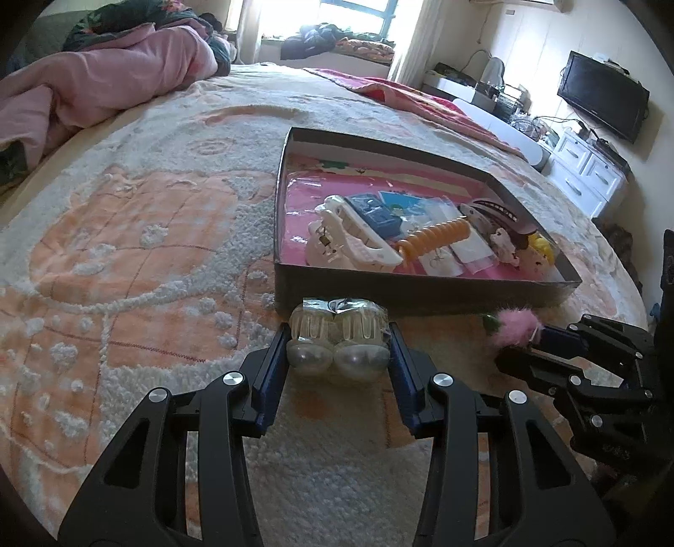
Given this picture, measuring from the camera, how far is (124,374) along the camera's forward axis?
0.090m

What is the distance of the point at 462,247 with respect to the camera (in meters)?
0.198

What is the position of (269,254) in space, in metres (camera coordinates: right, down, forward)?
(-0.046, -0.010, 0.175)

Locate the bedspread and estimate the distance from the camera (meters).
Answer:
(139, 234), 0.158 meters

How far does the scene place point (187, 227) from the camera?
6.92 inches

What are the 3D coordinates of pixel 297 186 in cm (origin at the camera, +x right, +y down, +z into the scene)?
(-3.7, -7.8, 23.8)

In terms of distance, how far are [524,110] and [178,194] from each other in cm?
265.1

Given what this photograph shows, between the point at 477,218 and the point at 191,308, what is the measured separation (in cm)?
26.4

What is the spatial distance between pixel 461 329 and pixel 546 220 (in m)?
0.427

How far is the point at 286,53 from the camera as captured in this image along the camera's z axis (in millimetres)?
1884

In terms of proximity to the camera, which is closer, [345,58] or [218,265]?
[218,265]

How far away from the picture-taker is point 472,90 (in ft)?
5.644

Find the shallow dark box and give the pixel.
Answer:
[421, 290]

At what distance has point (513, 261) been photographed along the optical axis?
19.6 cm

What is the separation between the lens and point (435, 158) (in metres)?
0.315

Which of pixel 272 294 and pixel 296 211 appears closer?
pixel 272 294

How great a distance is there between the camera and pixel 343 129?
0.414 metres

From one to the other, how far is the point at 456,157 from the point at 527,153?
1.529m

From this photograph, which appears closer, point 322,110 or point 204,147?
point 204,147
